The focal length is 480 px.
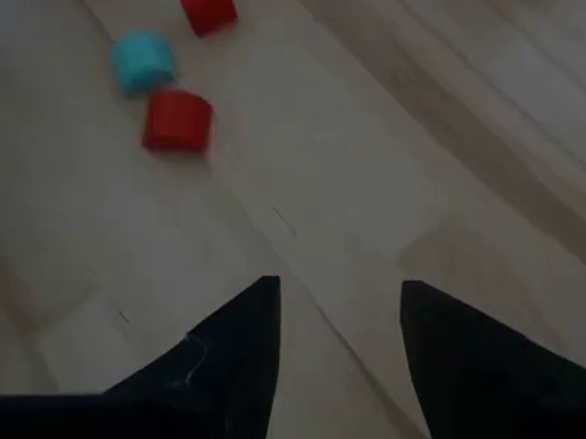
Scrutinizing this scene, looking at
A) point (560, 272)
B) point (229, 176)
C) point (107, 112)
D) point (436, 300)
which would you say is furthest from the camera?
point (107, 112)

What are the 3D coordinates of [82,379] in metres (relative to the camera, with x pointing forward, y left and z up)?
(0.253, 0.110, -0.084)

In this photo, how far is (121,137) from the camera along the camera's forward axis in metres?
0.296

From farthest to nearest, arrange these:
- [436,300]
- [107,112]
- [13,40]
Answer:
[13,40] > [107,112] > [436,300]

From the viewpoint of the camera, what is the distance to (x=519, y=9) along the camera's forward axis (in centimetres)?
29.7

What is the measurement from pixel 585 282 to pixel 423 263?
3.23 inches

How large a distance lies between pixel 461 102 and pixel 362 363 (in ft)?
0.528

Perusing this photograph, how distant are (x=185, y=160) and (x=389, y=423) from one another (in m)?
0.182

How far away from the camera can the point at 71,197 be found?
0.287m

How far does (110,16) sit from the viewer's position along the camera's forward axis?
0.326m

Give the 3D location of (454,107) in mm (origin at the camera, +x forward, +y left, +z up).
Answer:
(280, -95, 66)

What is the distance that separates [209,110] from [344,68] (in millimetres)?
87

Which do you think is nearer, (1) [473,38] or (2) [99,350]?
(2) [99,350]

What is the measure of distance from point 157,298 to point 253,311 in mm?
191

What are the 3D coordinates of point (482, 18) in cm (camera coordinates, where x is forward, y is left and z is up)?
(29.7, -11.9, 12.7)

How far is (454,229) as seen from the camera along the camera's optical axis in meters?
0.258

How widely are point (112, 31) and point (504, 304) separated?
0.974ft

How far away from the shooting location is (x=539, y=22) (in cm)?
29.2

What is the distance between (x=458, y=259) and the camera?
0.253m

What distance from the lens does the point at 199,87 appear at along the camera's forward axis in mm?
302

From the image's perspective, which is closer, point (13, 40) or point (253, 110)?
point (253, 110)

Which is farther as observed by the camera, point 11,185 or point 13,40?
point 13,40

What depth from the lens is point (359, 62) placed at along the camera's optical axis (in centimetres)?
29.6
